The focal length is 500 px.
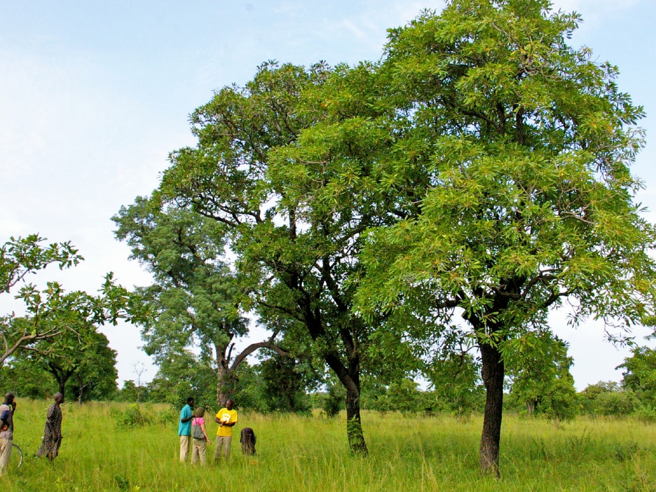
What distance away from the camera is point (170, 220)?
3019 centimetres

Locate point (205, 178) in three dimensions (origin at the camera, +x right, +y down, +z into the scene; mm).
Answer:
(-3819, -2095, 15608)

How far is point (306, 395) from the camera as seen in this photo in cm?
3055

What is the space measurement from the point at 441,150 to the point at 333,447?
9.06 m

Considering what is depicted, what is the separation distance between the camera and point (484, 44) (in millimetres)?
10320

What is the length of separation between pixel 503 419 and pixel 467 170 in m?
19.5

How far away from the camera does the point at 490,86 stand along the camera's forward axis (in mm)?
10444

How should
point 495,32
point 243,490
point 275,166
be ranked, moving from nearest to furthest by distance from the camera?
point 243,490
point 495,32
point 275,166

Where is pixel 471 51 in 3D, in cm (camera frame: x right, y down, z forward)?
(303, -410, 1049)

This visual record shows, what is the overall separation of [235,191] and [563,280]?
1013 cm

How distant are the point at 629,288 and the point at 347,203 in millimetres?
5936

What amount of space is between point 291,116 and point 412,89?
16.4ft

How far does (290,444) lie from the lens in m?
15.2

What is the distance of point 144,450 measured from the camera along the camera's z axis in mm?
13126

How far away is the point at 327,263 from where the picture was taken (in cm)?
1469

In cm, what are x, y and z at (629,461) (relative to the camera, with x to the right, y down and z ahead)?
(737, 526, 1211)

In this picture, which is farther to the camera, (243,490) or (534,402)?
(534,402)

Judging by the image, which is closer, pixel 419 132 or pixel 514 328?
pixel 514 328

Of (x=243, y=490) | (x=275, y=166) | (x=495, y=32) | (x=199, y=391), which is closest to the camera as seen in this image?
(x=243, y=490)

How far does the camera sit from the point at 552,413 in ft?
87.5

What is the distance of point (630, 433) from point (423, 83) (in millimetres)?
14810

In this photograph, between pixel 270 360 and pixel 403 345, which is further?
pixel 270 360

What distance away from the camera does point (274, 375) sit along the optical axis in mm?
29110
